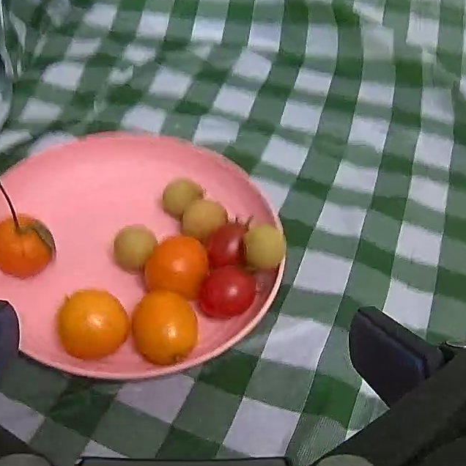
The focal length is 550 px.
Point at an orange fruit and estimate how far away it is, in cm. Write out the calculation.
Pixel: (163, 323)
Edge pixels: (160, 290), (169, 364)
Span in the image = sqrt((169 - 160)^2 + (364 - 290)^2) = 75 px
Physical span: about 4.0 cm
Distance = focal length * physical span / span in the image = 550 * 4.0 / 75 = 29.3 cm
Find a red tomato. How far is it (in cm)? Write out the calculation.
Pixel: (228, 290)
Edge pixels: (199, 292), (256, 292)
Span in the image = 256 - 199 = 57 px
Physical span: about 3.2 cm
Distance = focal length * physical span / span in the image = 550 * 3.2 / 57 = 30.9 cm
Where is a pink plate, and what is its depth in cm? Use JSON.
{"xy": [90, 187], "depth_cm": 38.4}
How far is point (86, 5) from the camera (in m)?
0.586
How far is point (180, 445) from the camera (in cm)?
25.4
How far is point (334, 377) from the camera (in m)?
0.280
